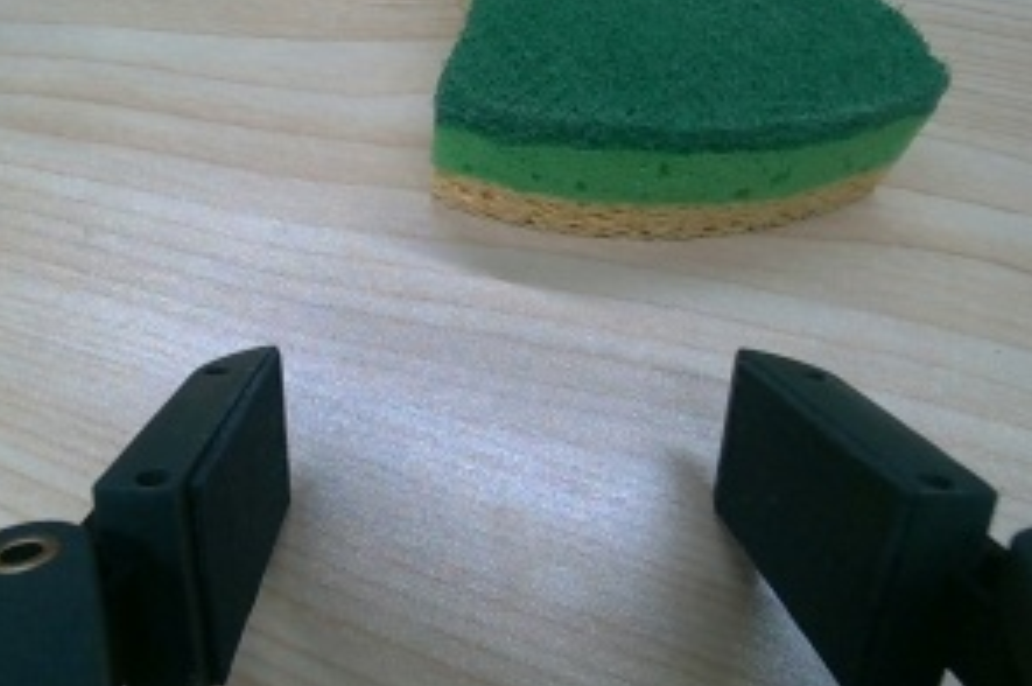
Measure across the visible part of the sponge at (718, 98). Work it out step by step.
Physical size ≈ 7.6 cm
Opposite edges: (435, 98), (939, 98)
Size in the image = 939 - 435 = 504 px
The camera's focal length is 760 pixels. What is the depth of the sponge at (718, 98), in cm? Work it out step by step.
Depth = focal length × physical size / size in the image = 760 × 7.6 / 504 = 11.5 cm
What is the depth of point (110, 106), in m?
0.146
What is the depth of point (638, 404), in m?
0.117
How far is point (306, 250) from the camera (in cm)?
13.0
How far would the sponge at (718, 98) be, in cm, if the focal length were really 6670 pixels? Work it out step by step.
Depth = focal length × physical size / size in the image = 6670 × 7.6 / 504 = 100.6 cm
